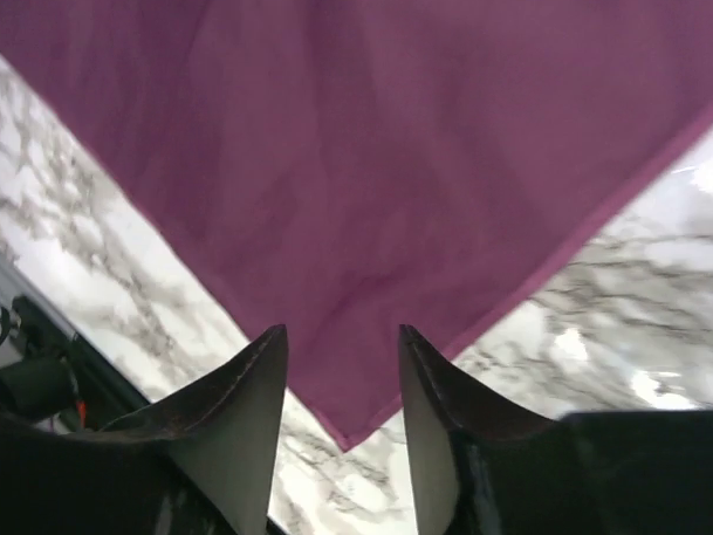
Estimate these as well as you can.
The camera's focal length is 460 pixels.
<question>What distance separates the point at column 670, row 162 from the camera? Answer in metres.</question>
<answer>0.189 meters.</answer>
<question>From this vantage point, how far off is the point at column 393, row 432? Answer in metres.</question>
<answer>0.289 meters.</answer>
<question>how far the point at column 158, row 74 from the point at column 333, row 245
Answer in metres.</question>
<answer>0.176 meters.</answer>
